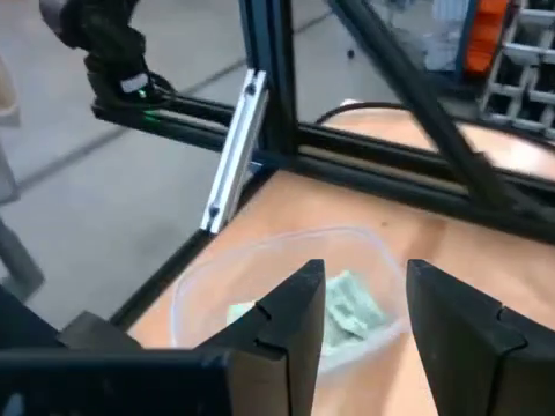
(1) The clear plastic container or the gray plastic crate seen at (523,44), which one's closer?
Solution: the clear plastic container
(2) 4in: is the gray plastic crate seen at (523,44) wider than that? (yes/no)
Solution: yes
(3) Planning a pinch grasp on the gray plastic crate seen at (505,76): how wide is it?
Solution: ~7.0in
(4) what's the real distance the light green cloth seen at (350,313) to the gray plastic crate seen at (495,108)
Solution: ~75.5in
